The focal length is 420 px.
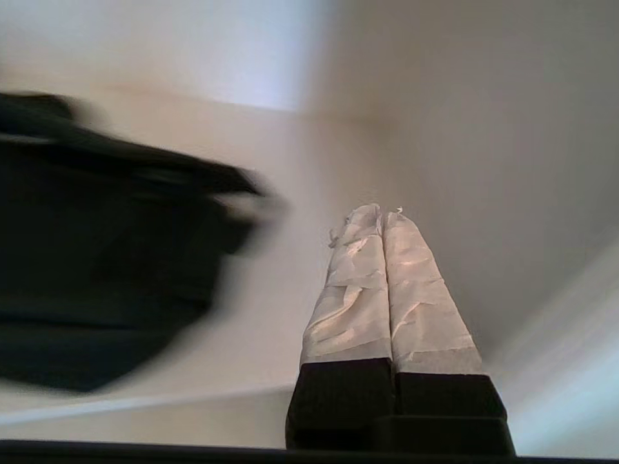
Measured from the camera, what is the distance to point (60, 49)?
1.973ft

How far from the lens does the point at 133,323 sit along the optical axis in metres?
0.300

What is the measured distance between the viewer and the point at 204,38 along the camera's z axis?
618mm

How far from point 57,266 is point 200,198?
14.9 centimetres

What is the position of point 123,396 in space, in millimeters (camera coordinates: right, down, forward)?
(-153, 136, 354)

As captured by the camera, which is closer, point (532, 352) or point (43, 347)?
point (43, 347)

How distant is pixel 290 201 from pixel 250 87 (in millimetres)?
225

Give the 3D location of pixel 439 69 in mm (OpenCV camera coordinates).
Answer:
(205, -255, 651)

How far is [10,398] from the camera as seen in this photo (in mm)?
334

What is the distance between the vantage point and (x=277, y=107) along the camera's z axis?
73.1cm

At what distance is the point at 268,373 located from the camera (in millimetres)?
393

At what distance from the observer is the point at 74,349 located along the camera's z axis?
28.8cm

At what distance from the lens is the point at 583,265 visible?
0.389m

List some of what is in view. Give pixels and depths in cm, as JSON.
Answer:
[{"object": "black bag", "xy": [53, 258], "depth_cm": 31.4}]

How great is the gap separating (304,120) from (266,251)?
338 mm

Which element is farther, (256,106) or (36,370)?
(256,106)

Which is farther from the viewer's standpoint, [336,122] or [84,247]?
[336,122]

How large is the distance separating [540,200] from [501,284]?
4.65 inches
